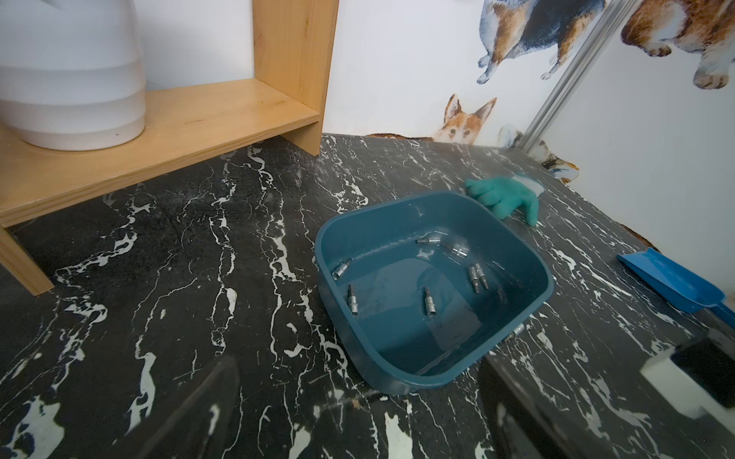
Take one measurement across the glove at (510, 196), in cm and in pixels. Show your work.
True size ≈ 14.3 cm
Opposite edges: (465, 187), (538, 203)
Size in pixels = √((538 − 465)² + (203 − 187)²) = 75 px
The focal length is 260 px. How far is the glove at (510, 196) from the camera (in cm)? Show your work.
Distance from the camera = focal length × true size / size in pixels = 260 × 14.3 / 75 = 49.6 cm
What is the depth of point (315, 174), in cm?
42.1
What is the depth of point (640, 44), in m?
0.571
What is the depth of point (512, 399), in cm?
8.1
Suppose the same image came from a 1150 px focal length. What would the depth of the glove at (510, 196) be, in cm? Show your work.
Distance from the camera = focal length × true size / size in pixels = 1150 × 14.3 / 75 = 219.3 cm
